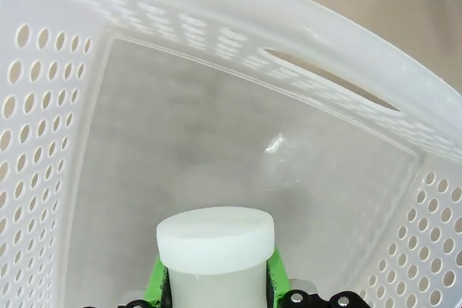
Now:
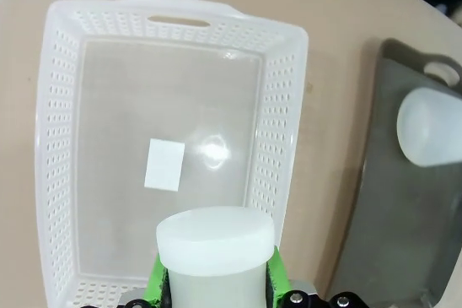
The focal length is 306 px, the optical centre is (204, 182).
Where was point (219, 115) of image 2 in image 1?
[328, 236]
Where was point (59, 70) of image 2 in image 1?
[30, 120]
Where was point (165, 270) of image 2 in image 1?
on the gripper
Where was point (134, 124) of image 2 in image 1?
hidden
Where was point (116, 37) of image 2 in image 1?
[178, 46]
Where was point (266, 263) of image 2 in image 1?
on the gripper
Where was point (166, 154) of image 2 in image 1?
hidden
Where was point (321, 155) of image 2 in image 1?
hidden
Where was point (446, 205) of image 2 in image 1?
out of view
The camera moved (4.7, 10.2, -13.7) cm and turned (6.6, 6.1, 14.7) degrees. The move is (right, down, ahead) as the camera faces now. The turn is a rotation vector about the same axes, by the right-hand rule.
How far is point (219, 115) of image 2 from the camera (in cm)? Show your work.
Match in image 1: (328, 236)
Lens distortion: too large to triangulate
Depth ≈ 30.6 cm
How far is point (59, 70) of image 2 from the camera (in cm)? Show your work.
Match in image 1: (30, 120)
Lens distortion: too large to triangulate
Depth ≈ 22.9 cm
